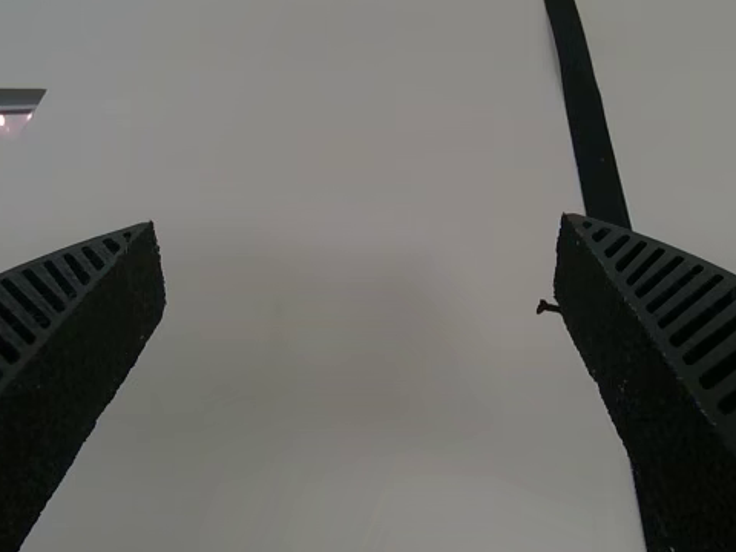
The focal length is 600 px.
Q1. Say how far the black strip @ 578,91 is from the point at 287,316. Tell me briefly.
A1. approx 9.8 inches

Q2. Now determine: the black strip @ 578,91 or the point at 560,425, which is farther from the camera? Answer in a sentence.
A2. The black strip @ 578,91 is further.

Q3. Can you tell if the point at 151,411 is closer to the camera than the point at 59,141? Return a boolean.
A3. true

